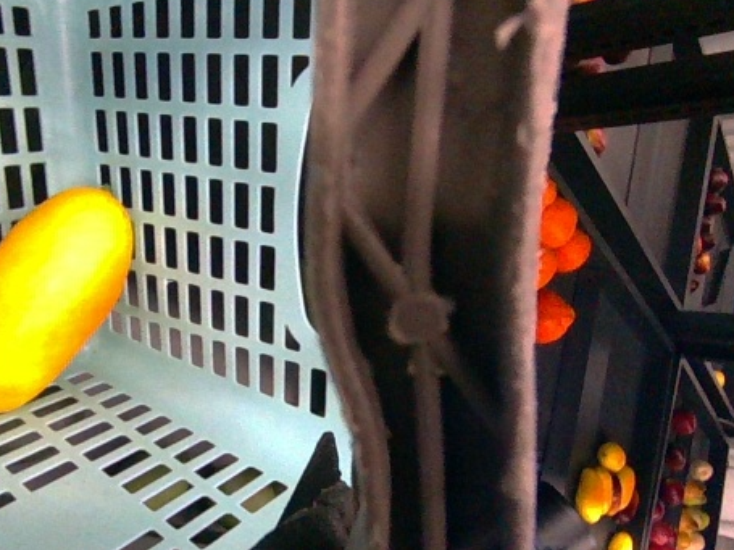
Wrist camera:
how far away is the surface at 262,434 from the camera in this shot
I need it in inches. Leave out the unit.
12.1
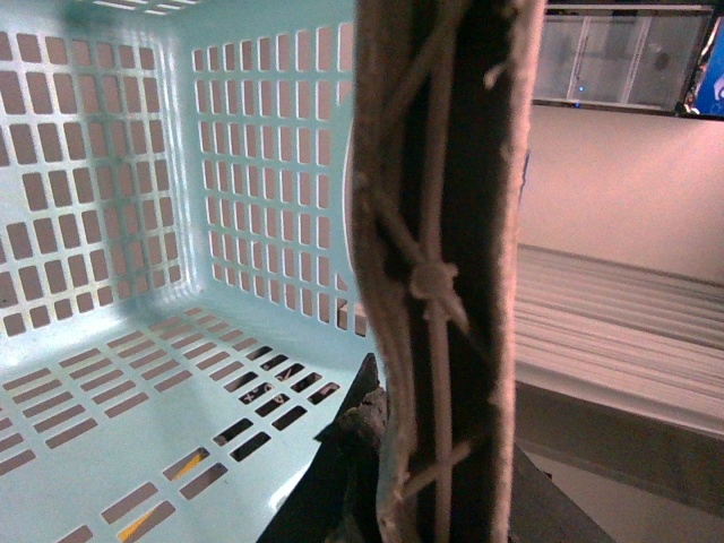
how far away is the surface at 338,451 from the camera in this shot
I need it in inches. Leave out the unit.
3.0
